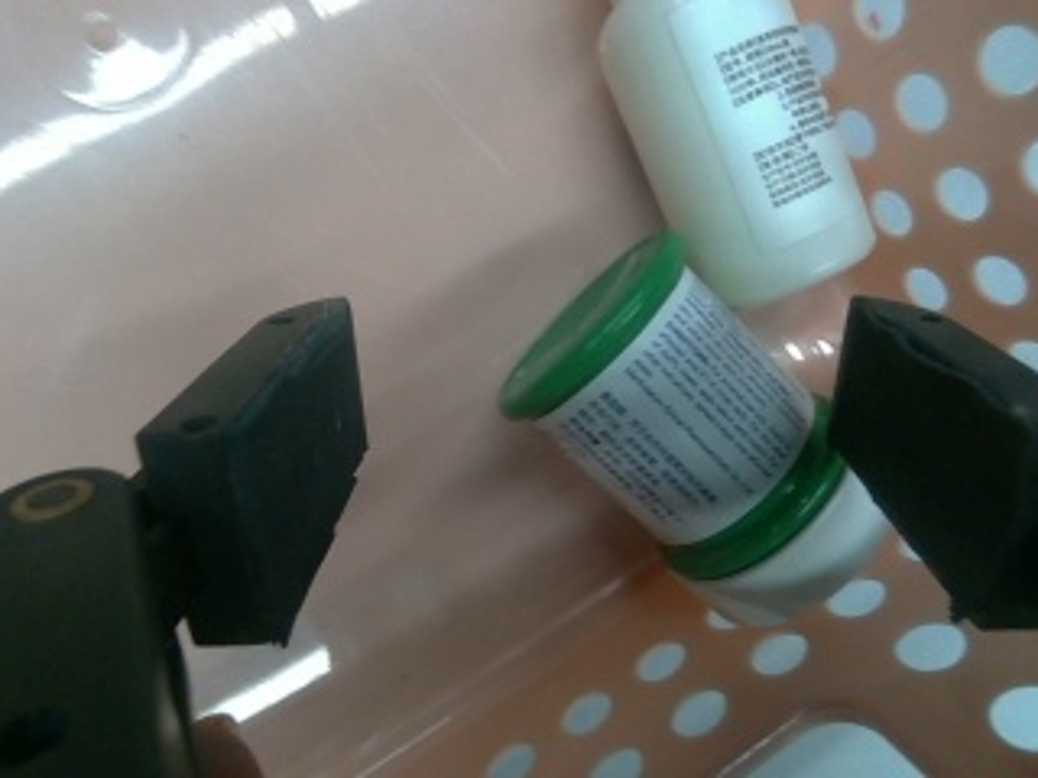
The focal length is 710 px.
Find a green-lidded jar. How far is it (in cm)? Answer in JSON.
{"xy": [676, 423], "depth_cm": 9.9}
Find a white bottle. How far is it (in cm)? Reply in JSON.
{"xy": [741, 147], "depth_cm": 10.6}
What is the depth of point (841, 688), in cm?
9.6
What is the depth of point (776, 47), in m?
0.10
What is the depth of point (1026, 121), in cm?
9.0
